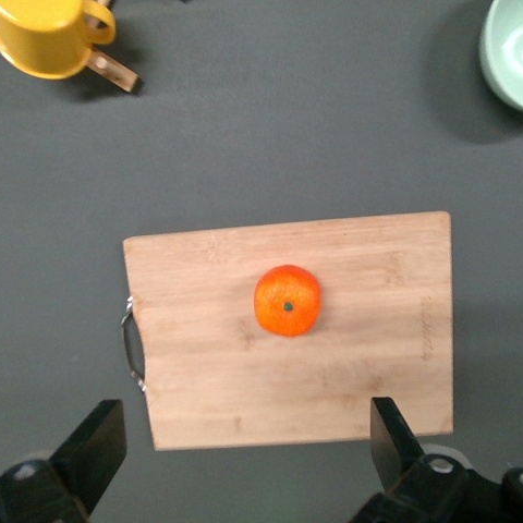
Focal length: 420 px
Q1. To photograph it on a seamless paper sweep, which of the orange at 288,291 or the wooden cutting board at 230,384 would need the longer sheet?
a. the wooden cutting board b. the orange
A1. a.

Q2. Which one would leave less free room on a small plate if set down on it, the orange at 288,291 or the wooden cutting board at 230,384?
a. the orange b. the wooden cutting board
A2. b.

